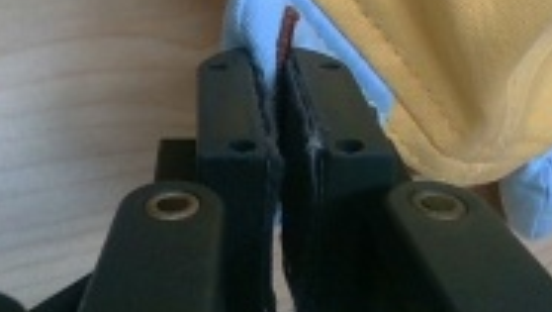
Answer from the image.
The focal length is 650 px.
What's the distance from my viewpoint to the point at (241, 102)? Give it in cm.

Estimated at 9.3 centimeters.

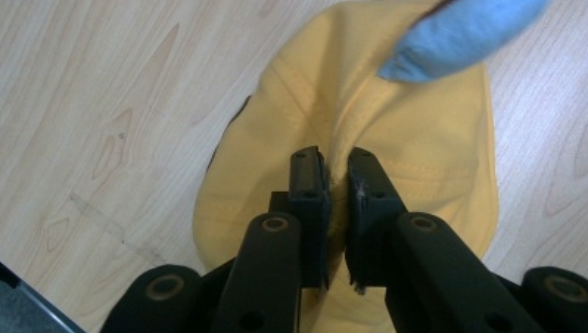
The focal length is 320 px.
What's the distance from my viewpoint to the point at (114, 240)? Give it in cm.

Estimated at 24.4 centimeters.

